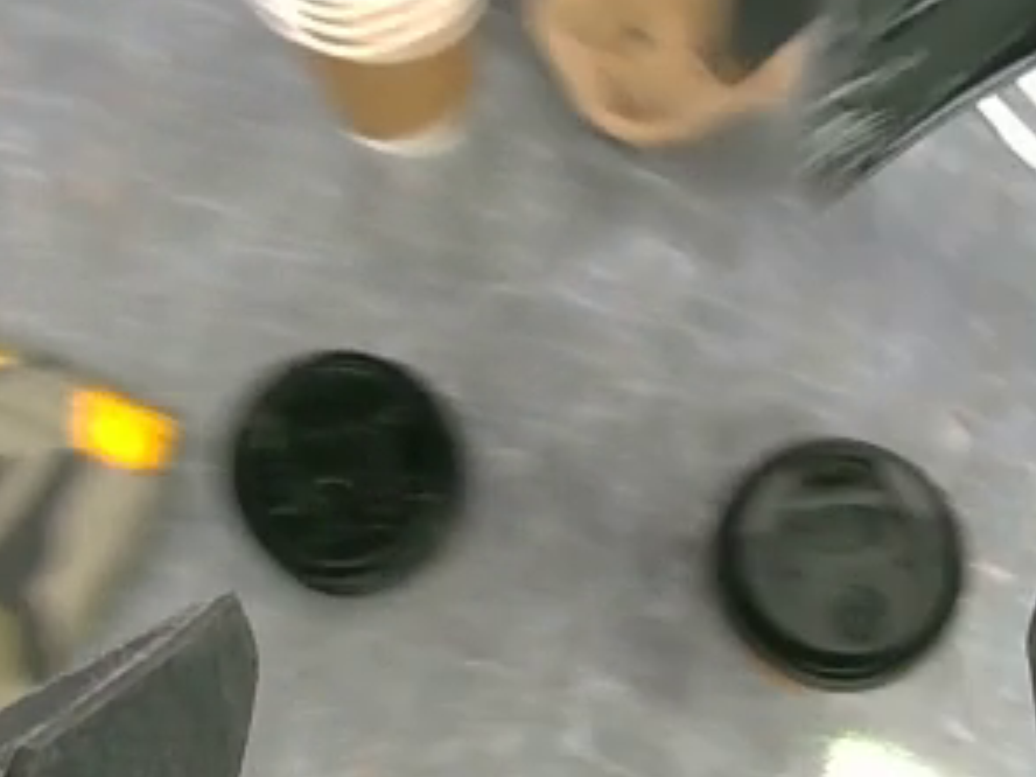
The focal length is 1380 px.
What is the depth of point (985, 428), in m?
0.588
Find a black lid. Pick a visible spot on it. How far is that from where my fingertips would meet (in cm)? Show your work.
Where the fingertips would meet: at (638, 624), depth ≈ 14.9 cm
Black lid: at (838, 537), depth ≈ 46.0 cm
Ahead = object depth - fingertip depth = 46.0 - 14.9 = 31.1 cm
Right of the fingertips ≈ 6.3 cm
Down from the fingertips ≈ 1.0 cm
Total distance = √(ahead² + right² + down²) = √(31.1² + 6.3² + 1.0²) = 31.7 cm
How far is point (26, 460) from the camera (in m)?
0.534
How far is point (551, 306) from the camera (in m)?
0.603
